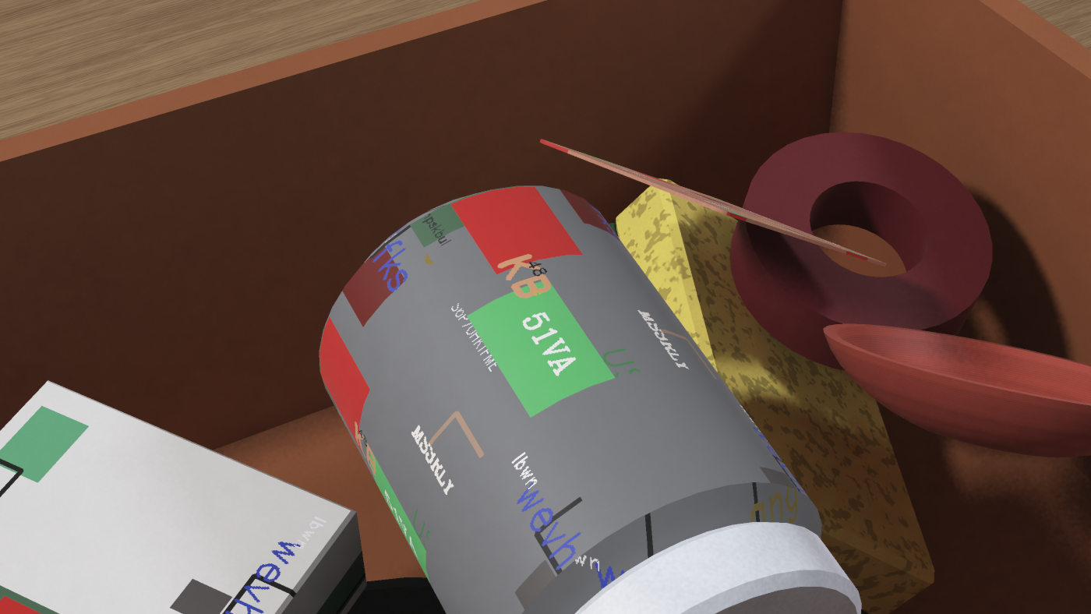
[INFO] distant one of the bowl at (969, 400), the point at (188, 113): point at (188, 113)
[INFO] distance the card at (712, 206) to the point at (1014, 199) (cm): 15
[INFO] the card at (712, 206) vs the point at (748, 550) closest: point at (748, 550)
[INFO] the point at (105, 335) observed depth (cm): 47
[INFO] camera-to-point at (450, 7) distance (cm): 231
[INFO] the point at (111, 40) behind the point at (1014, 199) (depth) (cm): 177
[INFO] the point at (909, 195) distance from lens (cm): 48
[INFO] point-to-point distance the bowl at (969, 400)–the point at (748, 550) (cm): 9
